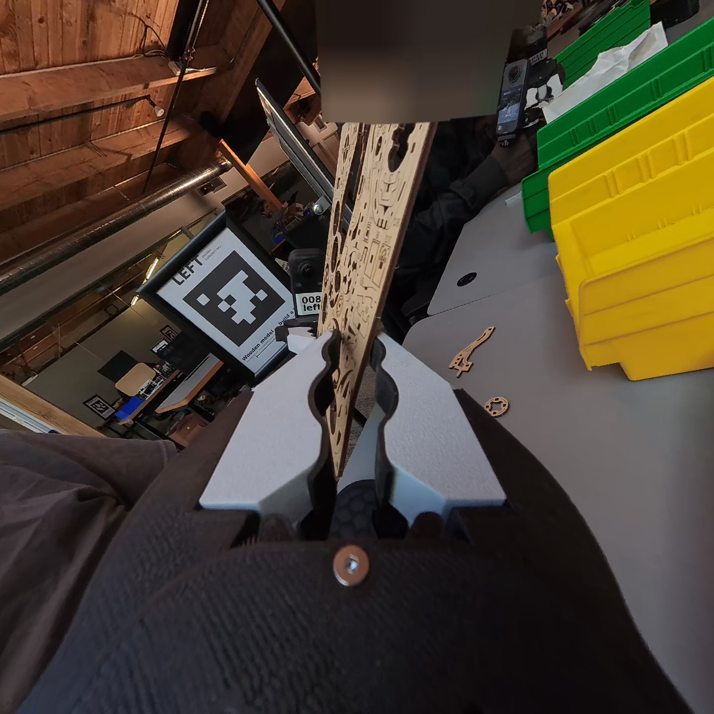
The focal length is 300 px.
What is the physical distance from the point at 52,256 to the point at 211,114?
128.92 inches

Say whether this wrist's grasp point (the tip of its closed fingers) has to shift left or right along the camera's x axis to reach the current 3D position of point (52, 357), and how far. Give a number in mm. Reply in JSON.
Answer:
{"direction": "left", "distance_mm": 4465}

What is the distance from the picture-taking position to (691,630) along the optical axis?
0.129 m

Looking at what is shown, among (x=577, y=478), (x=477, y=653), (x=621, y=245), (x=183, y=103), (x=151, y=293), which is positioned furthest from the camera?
(x=183, y=103)

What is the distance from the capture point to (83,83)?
9.830ft

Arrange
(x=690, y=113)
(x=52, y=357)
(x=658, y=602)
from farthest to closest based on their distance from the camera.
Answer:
(x=52, y=357) > (x=690, y=113) > (x=658, y=602)

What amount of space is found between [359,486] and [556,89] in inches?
29.71

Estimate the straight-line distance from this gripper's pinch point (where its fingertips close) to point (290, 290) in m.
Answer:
0.585

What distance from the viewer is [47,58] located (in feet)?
8.986

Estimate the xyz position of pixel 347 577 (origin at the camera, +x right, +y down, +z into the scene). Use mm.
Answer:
(-2, 38, 52)

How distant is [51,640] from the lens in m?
0.230

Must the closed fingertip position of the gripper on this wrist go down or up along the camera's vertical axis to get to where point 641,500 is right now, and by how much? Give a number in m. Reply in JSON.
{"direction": "down", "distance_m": 0.094}

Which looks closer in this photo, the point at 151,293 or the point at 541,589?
the point at 541,589

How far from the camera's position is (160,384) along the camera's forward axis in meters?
3.374

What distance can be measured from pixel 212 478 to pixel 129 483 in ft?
1.324

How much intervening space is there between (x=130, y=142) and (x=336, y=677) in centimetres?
624.4

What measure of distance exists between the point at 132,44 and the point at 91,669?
5.311 m

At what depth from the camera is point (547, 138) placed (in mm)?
488

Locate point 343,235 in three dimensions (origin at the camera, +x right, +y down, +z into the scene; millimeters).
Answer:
(-8, -76, 186)

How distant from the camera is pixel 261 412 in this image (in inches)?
3.41

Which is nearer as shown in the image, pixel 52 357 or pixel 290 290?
pixel 290 290

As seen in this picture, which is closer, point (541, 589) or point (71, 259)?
point (541, 589)

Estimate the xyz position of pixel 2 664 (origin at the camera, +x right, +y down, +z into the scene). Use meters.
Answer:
(-0.253, 0.219, 0.214)

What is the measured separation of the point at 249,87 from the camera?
4568 millimetres

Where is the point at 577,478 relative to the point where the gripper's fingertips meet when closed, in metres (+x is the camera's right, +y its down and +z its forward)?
(0.146, 0.092, 0.043)

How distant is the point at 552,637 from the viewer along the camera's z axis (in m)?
0.042

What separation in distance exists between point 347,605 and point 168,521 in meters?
0.040
